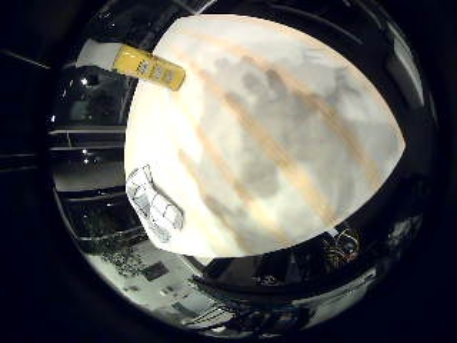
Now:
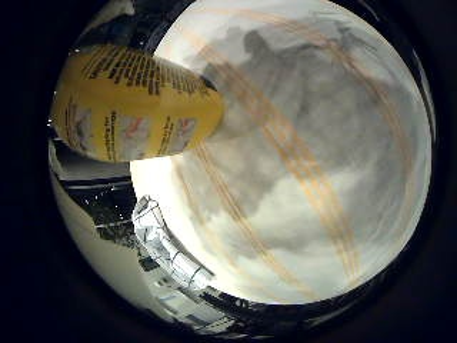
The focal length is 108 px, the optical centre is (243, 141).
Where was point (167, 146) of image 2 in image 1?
[164, 79]
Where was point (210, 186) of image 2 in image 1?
[178, 107]
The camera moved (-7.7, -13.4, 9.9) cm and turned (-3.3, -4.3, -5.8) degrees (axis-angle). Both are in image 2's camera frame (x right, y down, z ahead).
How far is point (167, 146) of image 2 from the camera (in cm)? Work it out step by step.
In image 1: (164, 79)
Lens distortion: too large to triangulate
Depth by eye ≈ 5.0 cm
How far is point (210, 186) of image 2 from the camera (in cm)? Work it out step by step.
In image 1: (178, 107)
Lens distortion: too large to triangulate
Depth by eye ≈ 9.5 cm
